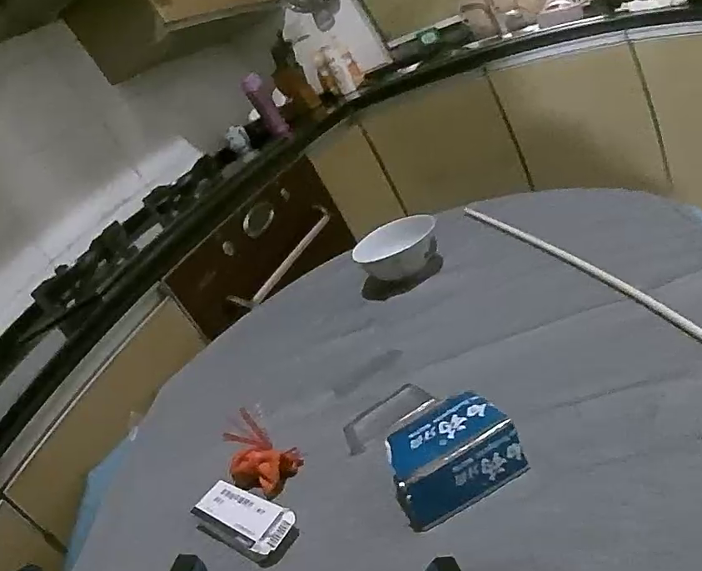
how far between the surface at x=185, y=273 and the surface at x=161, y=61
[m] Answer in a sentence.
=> The distance is about 1.19 meters.
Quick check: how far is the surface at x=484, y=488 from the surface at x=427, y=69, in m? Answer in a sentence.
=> It comes to 1.34 meters.
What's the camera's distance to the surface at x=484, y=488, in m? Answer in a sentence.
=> The surface at x=484, y=488 sits about 0.33 meters away.
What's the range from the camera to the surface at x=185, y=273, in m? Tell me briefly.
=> Approximately 0.86 meters.
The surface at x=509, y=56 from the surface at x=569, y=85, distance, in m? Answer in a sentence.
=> They're about 0.18 meters apart.
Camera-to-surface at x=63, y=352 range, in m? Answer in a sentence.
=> That's 0.64 meters.
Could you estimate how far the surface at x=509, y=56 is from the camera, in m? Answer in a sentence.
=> The camera is 1.31 meters from the surface at x=509, y=56.
